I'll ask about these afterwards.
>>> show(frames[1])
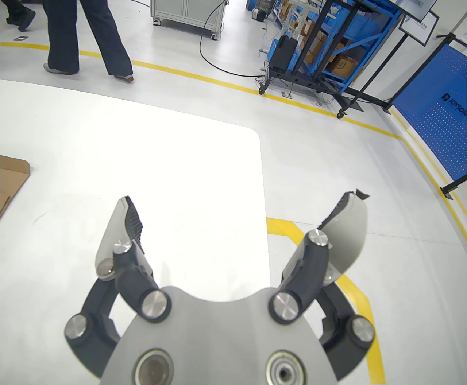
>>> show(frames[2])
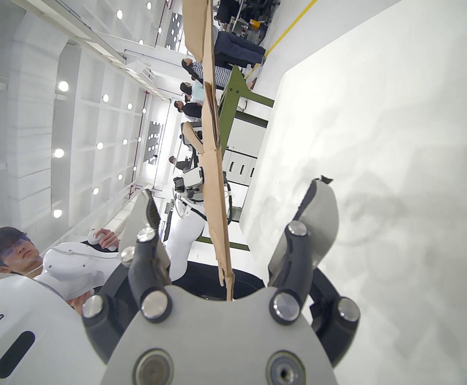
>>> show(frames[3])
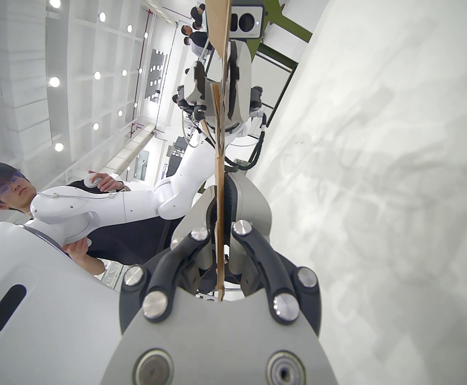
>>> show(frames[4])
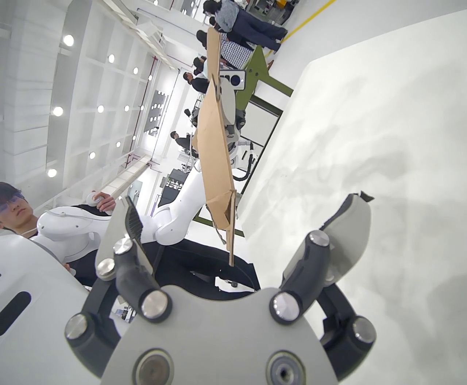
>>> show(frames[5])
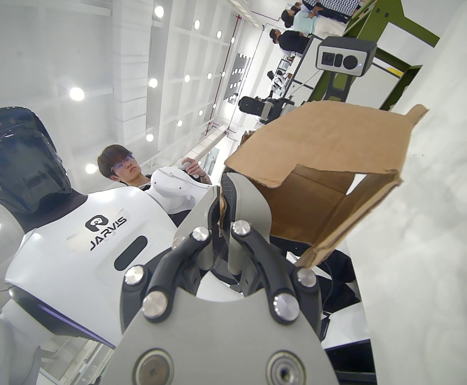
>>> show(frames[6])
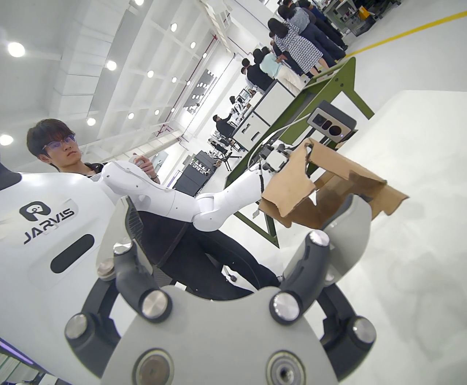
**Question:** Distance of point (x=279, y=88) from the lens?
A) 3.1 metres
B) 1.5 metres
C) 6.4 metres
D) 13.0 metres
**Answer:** B) 1.5 metres

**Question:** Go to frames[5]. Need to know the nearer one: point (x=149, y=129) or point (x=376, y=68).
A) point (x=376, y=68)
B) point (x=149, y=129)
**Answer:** A) point (x=376, y=68)

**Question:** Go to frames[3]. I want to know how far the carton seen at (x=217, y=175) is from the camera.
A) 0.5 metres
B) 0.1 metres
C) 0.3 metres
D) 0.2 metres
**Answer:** B) 0.1 metres

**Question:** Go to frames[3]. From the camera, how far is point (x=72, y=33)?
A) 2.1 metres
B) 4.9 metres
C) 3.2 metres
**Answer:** C) 3.2 metres

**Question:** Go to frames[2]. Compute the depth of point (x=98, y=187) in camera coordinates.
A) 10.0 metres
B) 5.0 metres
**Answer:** B) 5.0 metres

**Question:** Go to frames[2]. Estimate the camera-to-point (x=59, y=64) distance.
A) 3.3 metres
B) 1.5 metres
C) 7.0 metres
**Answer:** A) 3.3 metres

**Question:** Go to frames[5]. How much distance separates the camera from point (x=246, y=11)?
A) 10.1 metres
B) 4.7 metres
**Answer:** B) 4.7 metres

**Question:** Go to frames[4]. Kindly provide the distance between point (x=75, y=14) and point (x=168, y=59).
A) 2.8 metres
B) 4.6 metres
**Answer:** A) 2.8 metres

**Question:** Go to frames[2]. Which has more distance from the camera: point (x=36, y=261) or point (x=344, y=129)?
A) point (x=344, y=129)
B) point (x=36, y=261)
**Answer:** B) point (x=36, y=261)

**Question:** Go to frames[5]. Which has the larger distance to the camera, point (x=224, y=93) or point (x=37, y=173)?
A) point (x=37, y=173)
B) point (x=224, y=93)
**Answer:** B) point (x=224, y=93)

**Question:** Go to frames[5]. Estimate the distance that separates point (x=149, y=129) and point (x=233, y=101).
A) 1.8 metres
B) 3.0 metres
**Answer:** B) 3.0 metres

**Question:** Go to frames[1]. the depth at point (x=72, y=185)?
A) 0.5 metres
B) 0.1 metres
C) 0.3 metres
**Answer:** C) 0.3 metres

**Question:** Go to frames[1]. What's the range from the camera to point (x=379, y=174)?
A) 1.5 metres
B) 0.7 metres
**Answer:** A) 1.5 metres

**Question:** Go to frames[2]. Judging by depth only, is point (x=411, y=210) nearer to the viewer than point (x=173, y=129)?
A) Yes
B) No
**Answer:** A) Yes

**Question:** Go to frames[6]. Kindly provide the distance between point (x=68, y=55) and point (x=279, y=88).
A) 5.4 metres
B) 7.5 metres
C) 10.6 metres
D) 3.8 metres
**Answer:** D) 3.8 metres

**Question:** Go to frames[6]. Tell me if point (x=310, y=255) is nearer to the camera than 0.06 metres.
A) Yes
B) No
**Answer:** B) No

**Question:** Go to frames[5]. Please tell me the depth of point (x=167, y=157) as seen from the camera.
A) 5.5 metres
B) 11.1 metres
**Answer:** A) 5.5 metres

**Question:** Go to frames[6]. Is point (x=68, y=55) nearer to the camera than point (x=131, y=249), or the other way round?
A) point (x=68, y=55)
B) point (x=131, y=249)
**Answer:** B) point (x=131, y=249)

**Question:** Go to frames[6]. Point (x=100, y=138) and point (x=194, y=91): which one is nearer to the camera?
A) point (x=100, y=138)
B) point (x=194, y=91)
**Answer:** A) point (x=100, y=138)

